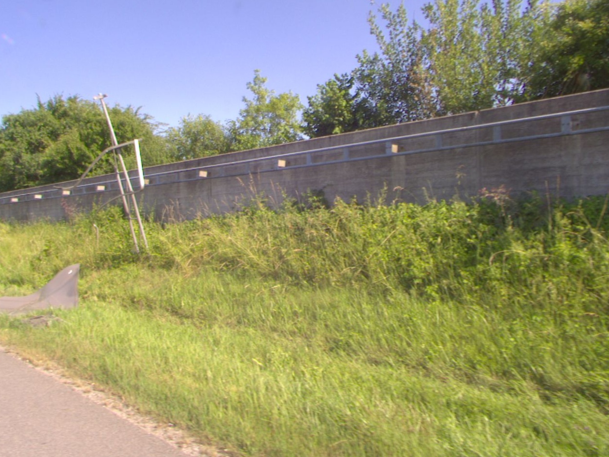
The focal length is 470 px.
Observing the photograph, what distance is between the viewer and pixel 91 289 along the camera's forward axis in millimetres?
9750

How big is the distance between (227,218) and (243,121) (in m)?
4.55

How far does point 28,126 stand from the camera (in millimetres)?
20599

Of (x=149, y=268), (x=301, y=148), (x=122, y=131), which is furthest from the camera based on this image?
(x=122, y=131)

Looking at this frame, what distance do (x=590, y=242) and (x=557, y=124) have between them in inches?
66.6

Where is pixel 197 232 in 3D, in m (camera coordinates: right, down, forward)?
(-2.32, 0.09, 10.22)

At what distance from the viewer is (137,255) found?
10510 millimetres

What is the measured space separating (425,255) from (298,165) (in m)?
3.68

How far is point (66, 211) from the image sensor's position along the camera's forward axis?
45.2 ft

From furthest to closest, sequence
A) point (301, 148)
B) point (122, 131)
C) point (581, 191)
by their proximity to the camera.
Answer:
point (122, 131), point (301, 148), point (581, 191)

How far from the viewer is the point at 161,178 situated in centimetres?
1238

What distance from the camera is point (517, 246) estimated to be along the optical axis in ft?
18.6

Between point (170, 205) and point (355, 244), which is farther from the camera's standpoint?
point (170, 205)

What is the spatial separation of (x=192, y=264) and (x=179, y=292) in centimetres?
91

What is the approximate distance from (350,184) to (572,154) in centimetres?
348

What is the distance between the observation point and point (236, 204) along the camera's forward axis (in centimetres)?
1052

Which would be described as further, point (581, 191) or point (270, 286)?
point (270, 286)

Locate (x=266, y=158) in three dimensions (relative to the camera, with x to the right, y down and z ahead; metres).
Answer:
(-0.76, -1.33, 9.40)

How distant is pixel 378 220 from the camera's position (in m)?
7.56

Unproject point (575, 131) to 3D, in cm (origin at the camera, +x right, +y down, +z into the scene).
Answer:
(337, -116, 607)

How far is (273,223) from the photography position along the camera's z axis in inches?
332

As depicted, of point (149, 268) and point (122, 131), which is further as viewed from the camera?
point (122, 131)

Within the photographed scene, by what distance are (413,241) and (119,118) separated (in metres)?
15.1
